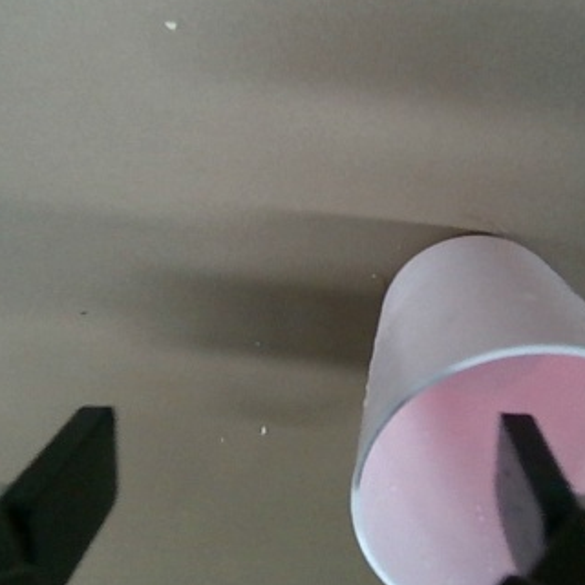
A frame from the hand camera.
(1) Should you shift left or right to be lined up with the pink cup?
Solution: right
(2) How big a vertical shift, in the end effector's frame, aims the gripper at the pink cup?
Solution: up: 3.3 cm
